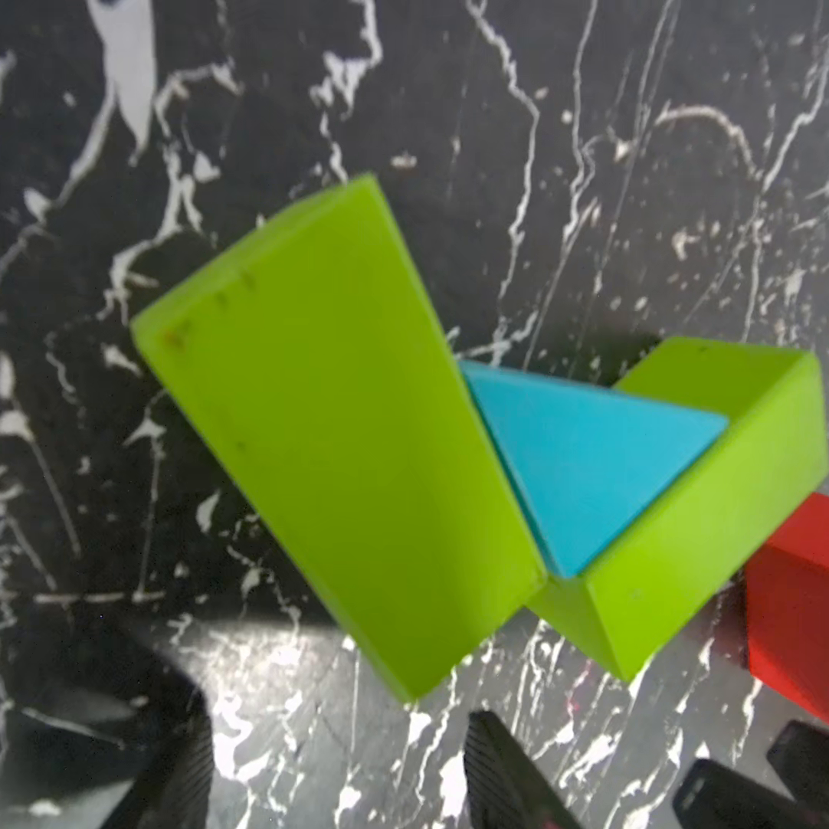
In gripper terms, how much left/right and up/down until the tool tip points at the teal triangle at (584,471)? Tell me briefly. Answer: Slide 3.4 cm right and 5.2 cm up.
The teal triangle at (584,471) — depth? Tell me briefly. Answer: About 7.4 cm from the camera.
